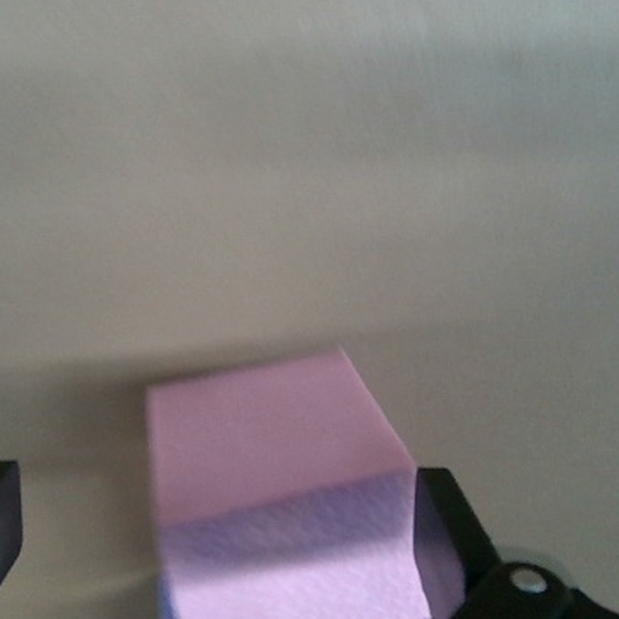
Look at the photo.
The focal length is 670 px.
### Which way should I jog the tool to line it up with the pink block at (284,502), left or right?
right

